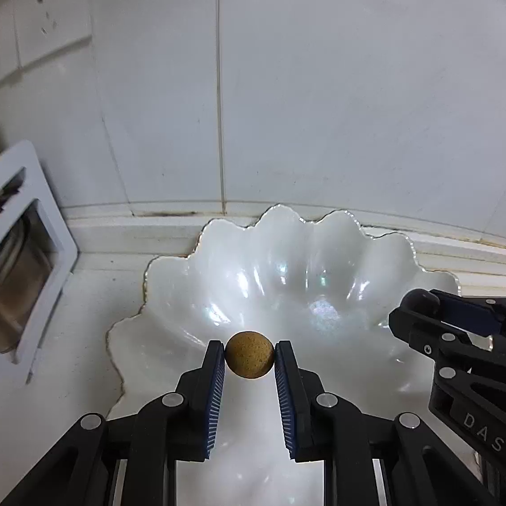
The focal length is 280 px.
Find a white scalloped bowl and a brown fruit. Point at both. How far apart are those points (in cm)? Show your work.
White scalloped bowl: pixel (322, 286), depth: about 25.5 cm
Brown fruit: pixel (248, 350), depth: about 11.3 cm
Gap in the image plane: about 7.4 cm
Depth gap = 25.5 - 11.3 = 14.2 cm
Straight-line distance = sqrt(gap in the image plane^2 + depth gap^2) = sqrt(7.4^2 + 14.2^2) = 16.0 cm
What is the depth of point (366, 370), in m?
0.211
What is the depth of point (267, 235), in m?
0.243
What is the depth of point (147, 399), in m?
0.153
